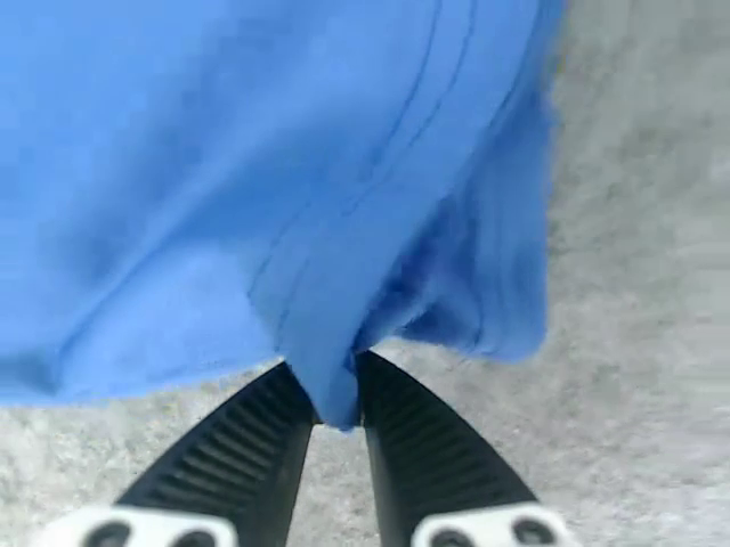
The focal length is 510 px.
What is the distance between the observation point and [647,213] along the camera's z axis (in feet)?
0.406

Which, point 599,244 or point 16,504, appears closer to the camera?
point 599,244

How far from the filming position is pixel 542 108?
4.29 inches

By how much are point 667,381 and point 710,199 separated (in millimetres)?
56

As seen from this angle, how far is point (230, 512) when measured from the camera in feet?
0.263

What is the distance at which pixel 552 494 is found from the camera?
0.175m

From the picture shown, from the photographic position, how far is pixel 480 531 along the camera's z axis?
0.244ft

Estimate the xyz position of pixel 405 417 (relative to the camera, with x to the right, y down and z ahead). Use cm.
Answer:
(0.6, 2.9, 10.5)

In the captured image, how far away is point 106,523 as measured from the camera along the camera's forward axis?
7.1cm

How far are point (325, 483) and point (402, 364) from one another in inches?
2.33

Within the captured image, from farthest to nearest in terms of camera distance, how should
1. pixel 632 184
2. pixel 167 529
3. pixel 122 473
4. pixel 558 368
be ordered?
1. pixel 122 473
2. pixel 558 368
3. pixel 632 184
4. pixel 167 529

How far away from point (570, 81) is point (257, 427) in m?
0.095

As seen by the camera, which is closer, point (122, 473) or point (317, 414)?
point (317, 414)

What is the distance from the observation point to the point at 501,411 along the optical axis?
6.23 inches

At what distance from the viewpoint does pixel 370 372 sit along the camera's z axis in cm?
12.2

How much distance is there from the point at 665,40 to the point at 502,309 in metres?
0.066

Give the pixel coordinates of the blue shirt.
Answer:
(286,171)

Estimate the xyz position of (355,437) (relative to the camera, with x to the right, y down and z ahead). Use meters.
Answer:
(-0.007, 0.053, 0.166)
